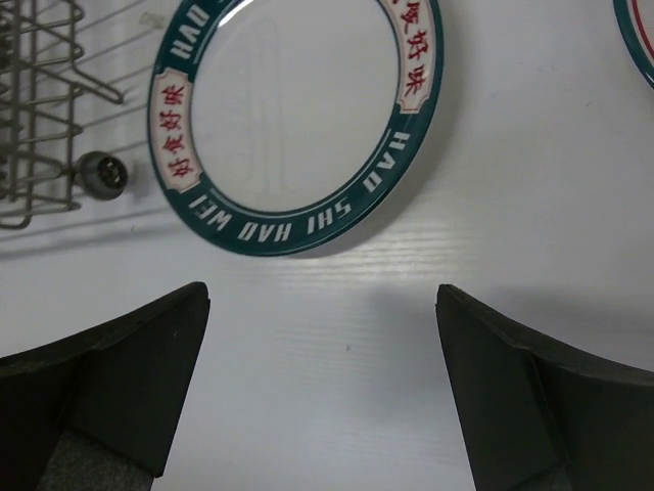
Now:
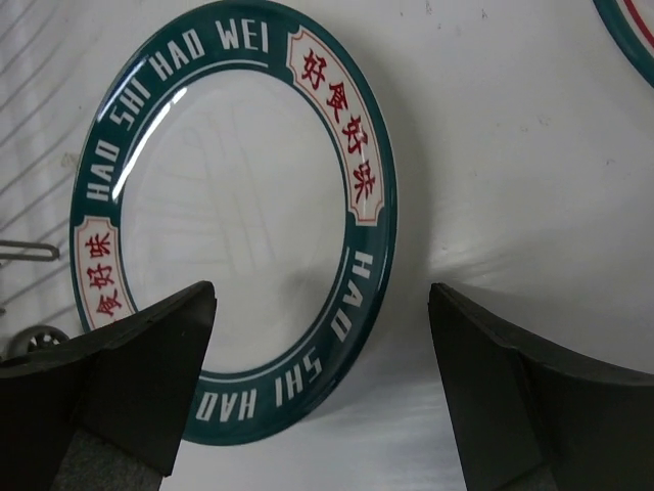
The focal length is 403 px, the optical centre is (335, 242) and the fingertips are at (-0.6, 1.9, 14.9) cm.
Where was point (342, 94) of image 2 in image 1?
[416, 11]
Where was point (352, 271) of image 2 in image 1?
[389, 146]
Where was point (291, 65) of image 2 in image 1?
out of view
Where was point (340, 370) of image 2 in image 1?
[366, 211]
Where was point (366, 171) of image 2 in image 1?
[419, 73]
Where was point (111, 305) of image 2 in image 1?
[176, 145]
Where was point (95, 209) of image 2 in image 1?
[176, 63]
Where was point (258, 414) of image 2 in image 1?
[291, 238]
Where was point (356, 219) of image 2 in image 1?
[401, 109]
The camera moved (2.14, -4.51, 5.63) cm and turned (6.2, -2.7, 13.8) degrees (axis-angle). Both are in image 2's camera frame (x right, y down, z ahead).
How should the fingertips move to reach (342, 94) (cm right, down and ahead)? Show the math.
Match in image 1: (416, 11)
Lens distortion: too large to triangulate
Depth ≈ 15.5 cm
Right of the camera = (x - centre x) · depth / focal length = (342 - 335) · 15.5 / 403 = 0.3 cm
Down from the camera = (y - centre y) · depth / focal length = (94 - 242) · 15.5 / 403 = -5.7 cm
From the fingertips = (right, down, depth) - fingertips = (0.3, -5.7, 15.5) - (-0.6, 1.9, 14.9) = (0.9, -7.6, 0.6) cm
Is that point where the fingertips would close? no
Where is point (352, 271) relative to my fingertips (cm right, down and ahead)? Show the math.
Match in image 1: (389, 146)
Lens distortion: small
Corrected for the turn = (389, 146) rotated by (-6.2, 2.7, -13.8) degrees = (388, 178)
Parallax in y = 178 - 271 = -93 px
Pixels from centre = 178 - 242 = -64 px
Depth = (focal length · move down - pixels from centre · move ahead) / parallax = (403 · (-4.51) - (-64) · 5.63) / (-93) = (-1817.53 - (-360.32)) / (-93) = -1457.21 / (-93) = 15.7 cm
Right of the camera = (x - centre x) · depth / focal length = (352 - 335) · 15.7 / 403 = 0.7 cm
Down from the camera = (y - centre y) · depth / focal length = (271 - 242) · 15.7 / 403 = 1.1 cm
From the fingertips = (right, down, depth) - fingertips = (0.7, 1.1, 15.7) - (-0.6, 1.9, 14.9) = (1.3, -0.8, 0.8) cm
Is that point where the fingertips would close? maybe
